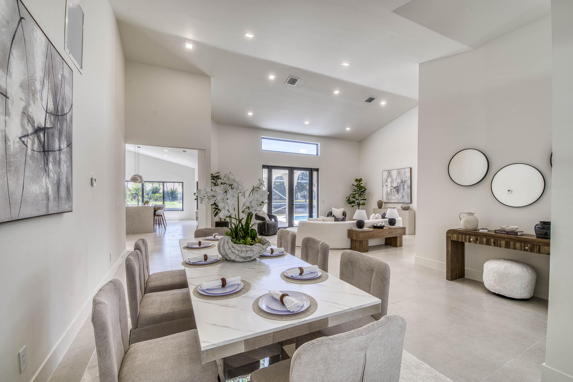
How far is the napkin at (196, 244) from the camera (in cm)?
282.8
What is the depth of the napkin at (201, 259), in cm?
218.4
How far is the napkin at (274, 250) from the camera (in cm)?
247.7
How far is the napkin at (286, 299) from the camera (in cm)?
127.3
